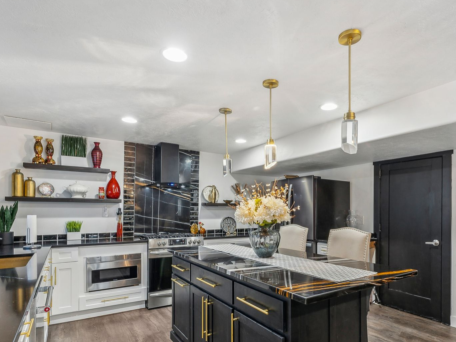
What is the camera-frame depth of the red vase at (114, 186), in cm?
436.7
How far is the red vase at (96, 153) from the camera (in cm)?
426.6
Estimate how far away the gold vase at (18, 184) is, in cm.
378.1
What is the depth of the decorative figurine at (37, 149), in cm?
387.9
